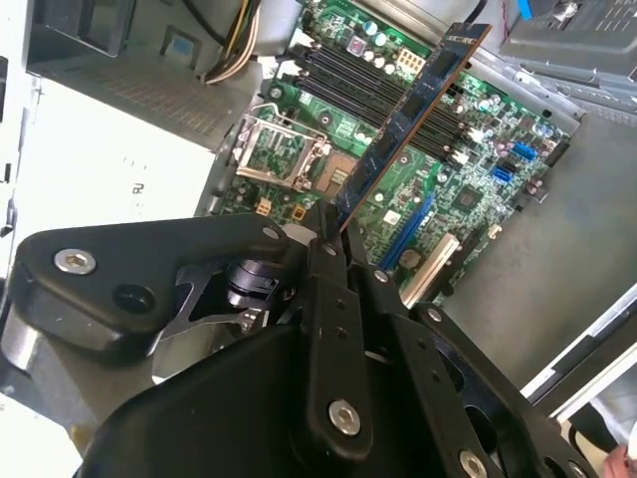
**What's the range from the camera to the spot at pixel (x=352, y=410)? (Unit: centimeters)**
6.5 cm

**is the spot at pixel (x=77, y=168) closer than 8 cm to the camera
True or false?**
false

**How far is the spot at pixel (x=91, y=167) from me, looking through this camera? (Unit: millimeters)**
182 mm

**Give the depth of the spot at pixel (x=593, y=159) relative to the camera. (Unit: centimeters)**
30.6 cm

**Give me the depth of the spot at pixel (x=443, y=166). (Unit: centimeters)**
33.8 cm

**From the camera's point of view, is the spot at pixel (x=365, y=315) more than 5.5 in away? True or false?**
false

